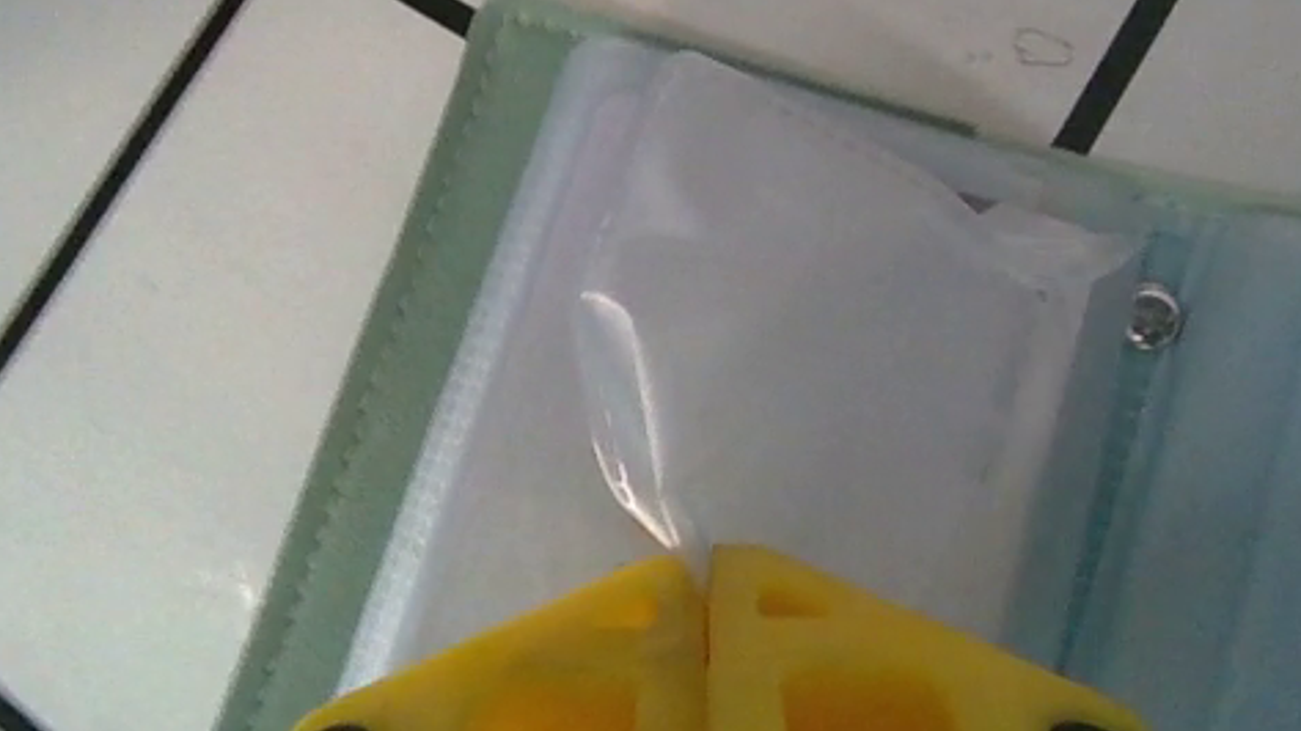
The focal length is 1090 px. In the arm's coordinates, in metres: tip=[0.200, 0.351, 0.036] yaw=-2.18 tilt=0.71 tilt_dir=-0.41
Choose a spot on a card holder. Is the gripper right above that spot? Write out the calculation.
Card holder: at (419, 369)
Spot straight below the gripper: (739, 585)
Offset right in the picture ~ -0.036 m
Offset up in the picture ~ 0.024 m
Picture right, in the arm's axes = (cos(yaw), sin(yaw)) = (cos(-2.18), sin(-2.18)) = (-0.572, -0.820)
Picture up, in the arm's axes = (-sin(yaw), cos(yaw)) = (0.820, -0.572)
Move = offset right * picture right + offset up * picture up = -0.036 * (-0.572, -0.820) + 0.024 * (0.820, -0.572) = (0.040, 0.016) m
Goal = tip + move = (0.200, 0.351) + (0.040, 0.016) = (0.240, 0.367) m
Length of the move = sqrt(0.040**2 + 0.016**2) = 0.043 m
Lined up (within 0.02 m)? 0.043 >= 0.02, so no
